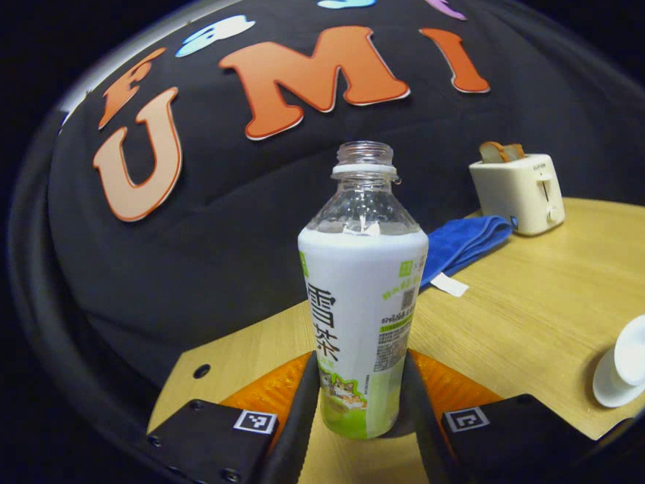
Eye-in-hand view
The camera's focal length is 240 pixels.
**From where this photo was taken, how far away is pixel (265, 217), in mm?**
482 millimeters or so.

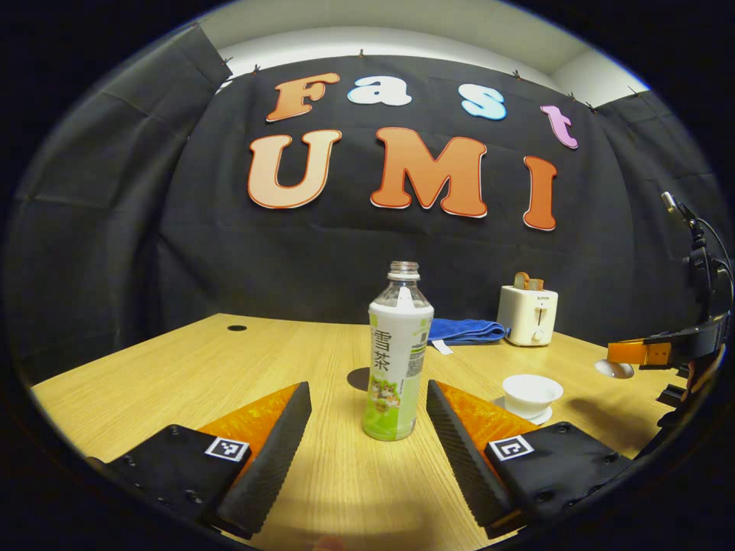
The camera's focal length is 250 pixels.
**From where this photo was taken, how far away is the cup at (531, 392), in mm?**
220 millimeters or so.

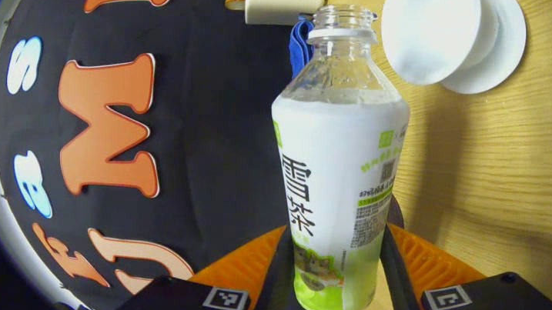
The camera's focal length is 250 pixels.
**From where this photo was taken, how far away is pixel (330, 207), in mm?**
91 millimeters or so.

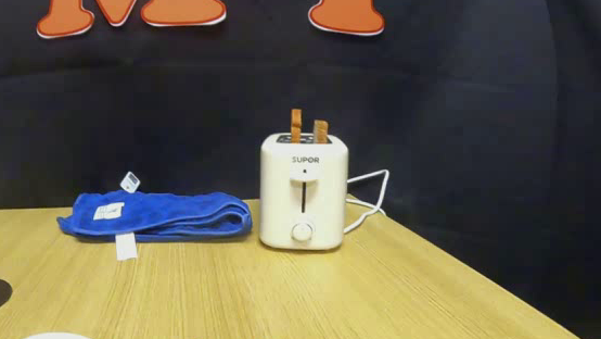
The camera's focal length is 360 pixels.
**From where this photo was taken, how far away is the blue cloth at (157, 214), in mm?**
534 millimeters or so.

